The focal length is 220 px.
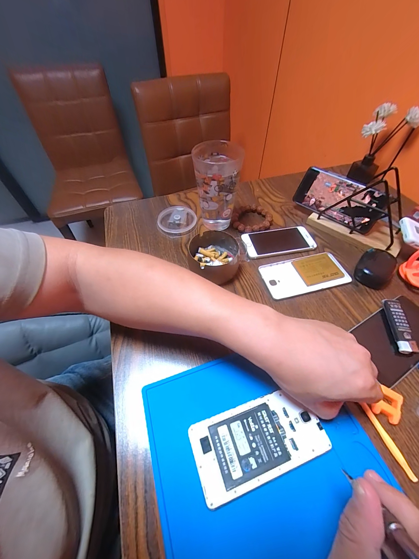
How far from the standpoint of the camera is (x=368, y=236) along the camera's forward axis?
0.430m

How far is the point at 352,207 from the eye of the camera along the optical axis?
0.435 m

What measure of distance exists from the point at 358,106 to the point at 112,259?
1.546 m

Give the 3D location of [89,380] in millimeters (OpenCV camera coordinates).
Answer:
(-258, 217, 478)

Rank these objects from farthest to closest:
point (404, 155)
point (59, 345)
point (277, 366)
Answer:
point (404, 155) > point (59, 345) > point (277, 366)

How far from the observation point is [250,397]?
0.270m

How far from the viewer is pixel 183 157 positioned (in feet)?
3.263

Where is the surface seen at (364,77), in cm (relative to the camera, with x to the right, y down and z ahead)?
(73.5, -95.7, 105.5)

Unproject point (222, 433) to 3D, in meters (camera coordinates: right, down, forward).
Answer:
(0.014, 0.170, 0.246)

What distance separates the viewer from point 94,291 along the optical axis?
0.243 m

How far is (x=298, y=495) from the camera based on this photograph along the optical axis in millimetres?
221

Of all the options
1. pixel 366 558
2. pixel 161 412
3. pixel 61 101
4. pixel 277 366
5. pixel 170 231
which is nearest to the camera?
pixel 366 558

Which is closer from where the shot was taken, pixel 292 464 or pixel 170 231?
pixel 292 464

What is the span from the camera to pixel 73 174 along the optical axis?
4.328 feet

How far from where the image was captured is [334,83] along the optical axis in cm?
106.5

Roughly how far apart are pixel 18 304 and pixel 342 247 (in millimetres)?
507

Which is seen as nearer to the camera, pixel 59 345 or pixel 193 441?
pixel 193 441

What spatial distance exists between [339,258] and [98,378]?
21.68 inches

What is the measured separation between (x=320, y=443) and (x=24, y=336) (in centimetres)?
59.1

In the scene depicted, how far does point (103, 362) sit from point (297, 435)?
0.426m

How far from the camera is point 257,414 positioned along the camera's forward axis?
25.6 centimetres

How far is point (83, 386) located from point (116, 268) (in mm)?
370

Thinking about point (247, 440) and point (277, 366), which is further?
point (247, 440)
